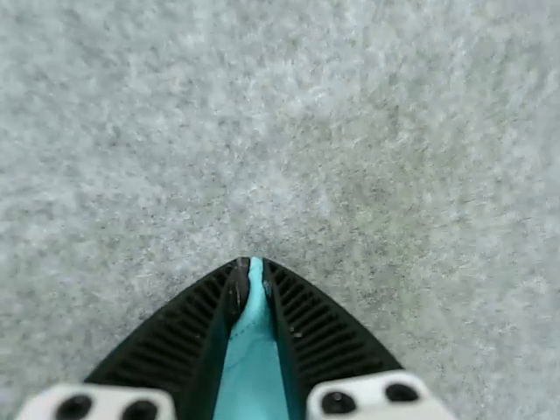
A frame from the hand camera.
In camera coordinates, the spot at x=125, y=376 has a depth of 8.1 centimeters.
The camera is separated from the spot at x=34, y=241 by 13.2 centimeters.
The image puts the spot at x=165, y=204 at a depth of 14.2 centimeters.
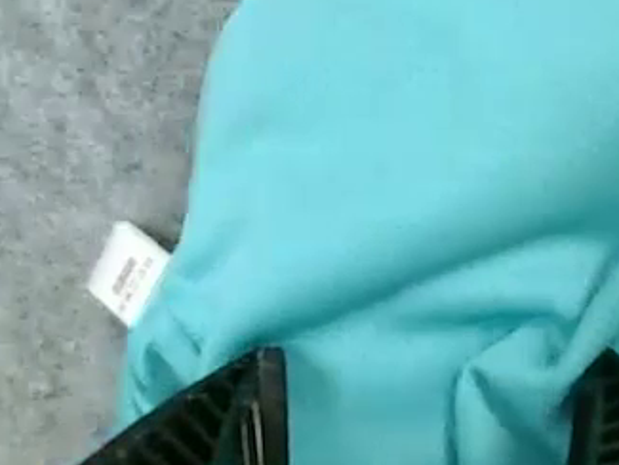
In camera coordinates, the spot at x=581, y=319 has a depth of 13.5 centimeters.
The camera is separated from the spot at x=448, y=389 by 14.1 centimeters.
The image puts the spot at x=59, y=277 at a depth of 18.4 centimeters.
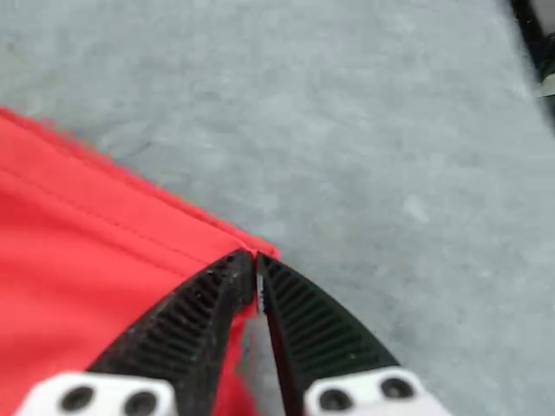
In camera coordinates, the spot at x=183, y=373 has a depth of 8.2 centimeters.
The camera is separated from the spot at x=199, y=29 by 13.6 centimeters.
The image puts the spot at x=174, y=178 at a depth of 13.4 centimeters.
